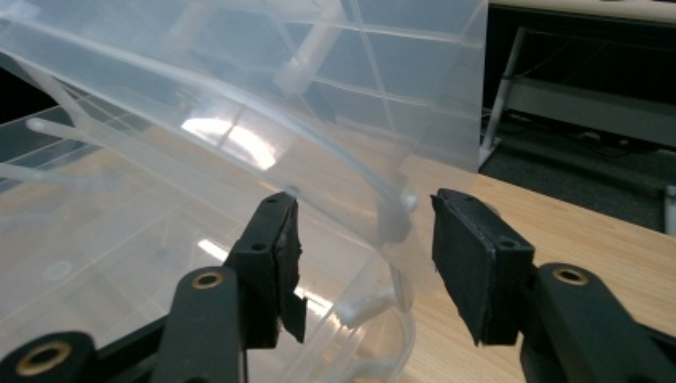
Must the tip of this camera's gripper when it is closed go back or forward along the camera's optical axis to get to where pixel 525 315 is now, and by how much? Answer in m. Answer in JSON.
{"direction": "back", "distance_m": 0.041}

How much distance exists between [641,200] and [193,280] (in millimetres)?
1889

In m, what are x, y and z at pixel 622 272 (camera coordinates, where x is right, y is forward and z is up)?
(0.299, 0.360, -0.084)

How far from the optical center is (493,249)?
0.237 feet

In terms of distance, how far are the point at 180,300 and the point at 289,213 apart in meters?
0.04

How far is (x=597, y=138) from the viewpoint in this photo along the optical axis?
5.927 ft

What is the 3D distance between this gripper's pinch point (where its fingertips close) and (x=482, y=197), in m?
0.39

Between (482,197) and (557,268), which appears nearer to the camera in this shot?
(557,268)

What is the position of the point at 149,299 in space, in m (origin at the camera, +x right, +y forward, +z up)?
(-0.179, 0.328, -0.102)

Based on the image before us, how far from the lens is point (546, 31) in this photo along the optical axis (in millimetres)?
929

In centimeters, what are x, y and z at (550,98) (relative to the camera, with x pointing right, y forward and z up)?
(92.7, 149.5, 40.6)

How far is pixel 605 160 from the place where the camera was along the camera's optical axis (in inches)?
65.60

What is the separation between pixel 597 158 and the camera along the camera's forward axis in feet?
5.52

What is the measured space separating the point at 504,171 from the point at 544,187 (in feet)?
0.59

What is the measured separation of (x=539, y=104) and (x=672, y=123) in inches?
17.76

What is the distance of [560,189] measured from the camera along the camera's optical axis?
59.46 inches

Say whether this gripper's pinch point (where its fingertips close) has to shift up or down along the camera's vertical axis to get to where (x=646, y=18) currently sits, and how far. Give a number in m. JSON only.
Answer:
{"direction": "up", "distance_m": 0.414}

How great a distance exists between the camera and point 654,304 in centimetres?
32.9

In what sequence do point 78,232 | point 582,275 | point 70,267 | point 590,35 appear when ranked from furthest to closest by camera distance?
point 590,35 > point 78,232 > point 70,267 > point 582,275

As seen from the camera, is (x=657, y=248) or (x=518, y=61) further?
(x=518, y=61)

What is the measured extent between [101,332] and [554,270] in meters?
0.36

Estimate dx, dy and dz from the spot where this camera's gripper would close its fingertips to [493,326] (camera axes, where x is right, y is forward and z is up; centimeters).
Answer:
(2.6, -3.6, -2.3)

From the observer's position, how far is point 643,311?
32.3 centimetres

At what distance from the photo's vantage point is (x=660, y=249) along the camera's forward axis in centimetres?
38.4

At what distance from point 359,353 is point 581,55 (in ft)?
5.96

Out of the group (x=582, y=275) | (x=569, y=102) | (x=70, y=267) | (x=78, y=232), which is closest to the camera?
(x=582, y=275)
